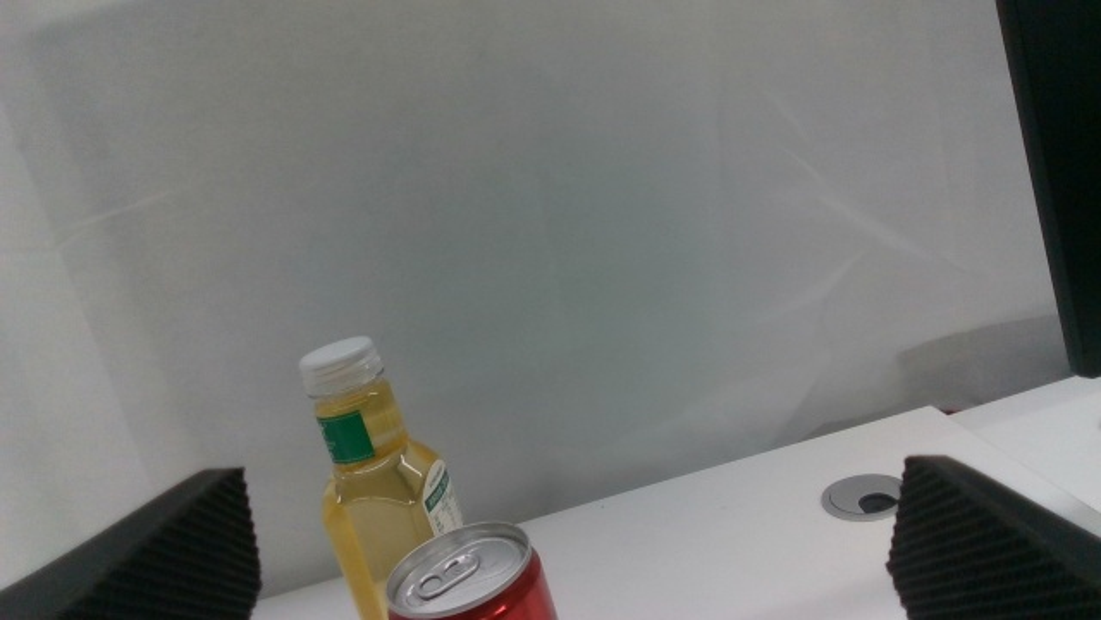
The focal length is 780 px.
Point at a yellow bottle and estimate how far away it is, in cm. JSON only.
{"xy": [372, 491], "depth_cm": 40.4}
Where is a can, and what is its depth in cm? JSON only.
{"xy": [473, 582], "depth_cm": 26.5}
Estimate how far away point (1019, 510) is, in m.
0.096
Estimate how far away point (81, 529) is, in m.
0.594
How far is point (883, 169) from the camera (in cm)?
63.0
